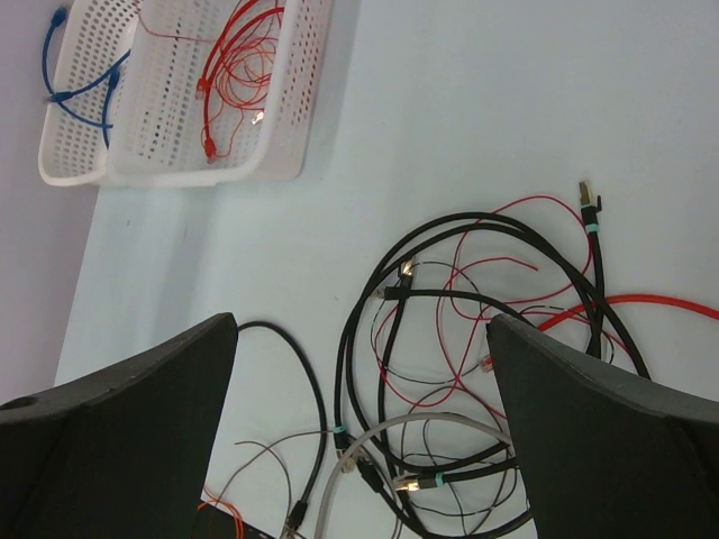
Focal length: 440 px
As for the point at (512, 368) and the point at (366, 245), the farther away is the point at (366, 245).
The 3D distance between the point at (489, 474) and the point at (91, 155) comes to 75.6 centimetres.
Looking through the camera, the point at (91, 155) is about 72.2 centimetres away.
